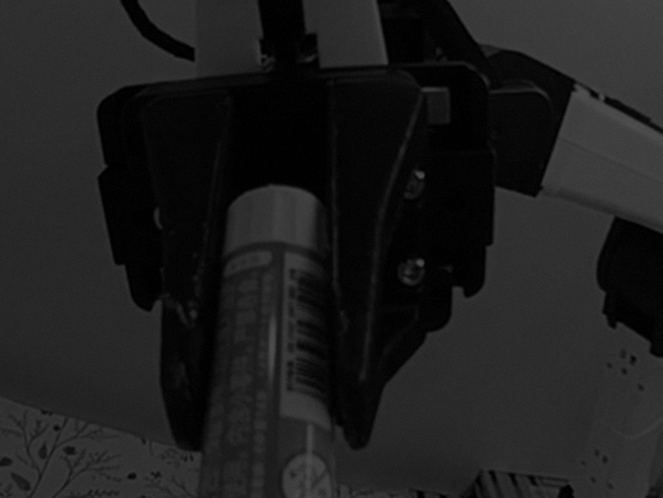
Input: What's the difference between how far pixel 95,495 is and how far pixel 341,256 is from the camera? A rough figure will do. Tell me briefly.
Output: About 47 centimetres further away.
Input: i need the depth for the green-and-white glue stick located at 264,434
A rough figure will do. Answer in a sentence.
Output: It's roughly 8 centimetres from the lens.
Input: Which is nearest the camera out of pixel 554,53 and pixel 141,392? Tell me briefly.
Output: Pixel 554,53, by the look of it.
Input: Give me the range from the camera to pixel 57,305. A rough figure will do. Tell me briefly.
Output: Estimated at 71 centimetres.
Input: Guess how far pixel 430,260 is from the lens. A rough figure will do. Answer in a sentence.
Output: Pixel 430,260 sits about 16 centimetres away.
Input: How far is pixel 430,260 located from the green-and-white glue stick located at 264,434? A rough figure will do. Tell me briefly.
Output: Just about 9 centimetres.
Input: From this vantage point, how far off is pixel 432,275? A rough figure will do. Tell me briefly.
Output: 16 centimetres or so.
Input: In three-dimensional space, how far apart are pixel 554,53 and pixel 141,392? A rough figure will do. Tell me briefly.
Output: 61 centimetres or so.
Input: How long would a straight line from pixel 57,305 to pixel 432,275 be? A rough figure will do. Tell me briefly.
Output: Approximately 65 centimetres.
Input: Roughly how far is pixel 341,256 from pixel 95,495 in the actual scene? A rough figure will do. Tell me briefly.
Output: About 58 centimetres, straight-line.
